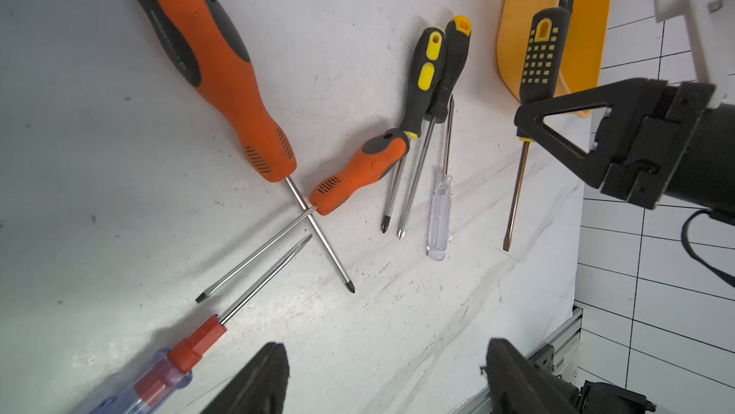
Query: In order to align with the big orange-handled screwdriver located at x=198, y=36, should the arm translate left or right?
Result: Left, I think.
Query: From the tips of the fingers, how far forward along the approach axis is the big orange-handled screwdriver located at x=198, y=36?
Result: The big orange-handled screwdriver located at x=198, y=36 is 6.5 cm ahead.
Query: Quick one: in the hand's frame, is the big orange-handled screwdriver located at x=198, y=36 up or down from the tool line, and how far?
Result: Move 8.8 cm up.
